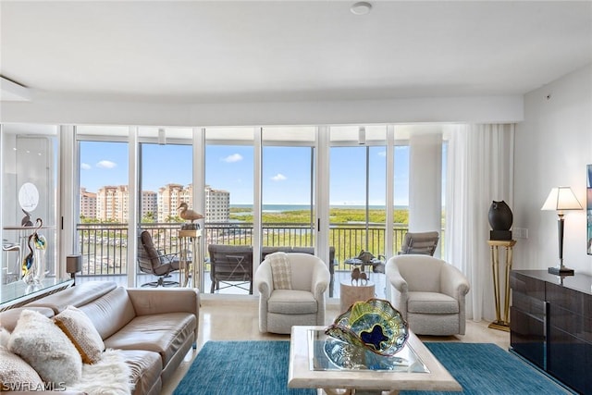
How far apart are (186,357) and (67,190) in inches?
122

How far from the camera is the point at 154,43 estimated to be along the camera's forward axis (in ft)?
9.27

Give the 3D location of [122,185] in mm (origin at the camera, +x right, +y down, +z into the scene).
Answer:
(-2444, -169, 4898)

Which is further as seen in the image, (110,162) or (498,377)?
(110,162)

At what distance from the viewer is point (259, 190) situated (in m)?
4.91

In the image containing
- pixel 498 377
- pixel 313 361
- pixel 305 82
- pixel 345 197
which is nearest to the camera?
pixel 313 361

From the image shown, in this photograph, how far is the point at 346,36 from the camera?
8.77 feet

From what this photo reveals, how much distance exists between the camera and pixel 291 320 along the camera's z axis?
3.62 metres

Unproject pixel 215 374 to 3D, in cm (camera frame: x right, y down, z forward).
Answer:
(-66, 145, 285)

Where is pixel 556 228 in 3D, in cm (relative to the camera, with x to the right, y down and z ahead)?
(266, 32, 355)

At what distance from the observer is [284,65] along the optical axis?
10.7 ft

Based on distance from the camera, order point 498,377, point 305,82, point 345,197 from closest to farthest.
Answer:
point 498,377 → point 305,82 → point 345,197

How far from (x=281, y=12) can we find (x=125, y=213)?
12.3 feet

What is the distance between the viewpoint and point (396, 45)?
2838 millimetres

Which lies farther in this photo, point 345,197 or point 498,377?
point 345,197

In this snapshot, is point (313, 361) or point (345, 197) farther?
point (345, 197)

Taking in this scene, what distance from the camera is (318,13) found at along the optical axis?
2.35 m

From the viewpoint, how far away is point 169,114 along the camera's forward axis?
4.58 m

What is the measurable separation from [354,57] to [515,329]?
3.00 m

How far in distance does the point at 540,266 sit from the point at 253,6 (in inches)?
154

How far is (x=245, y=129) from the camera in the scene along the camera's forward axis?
195 inches

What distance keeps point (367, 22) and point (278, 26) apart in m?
0.64

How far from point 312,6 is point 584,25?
1.99 metres
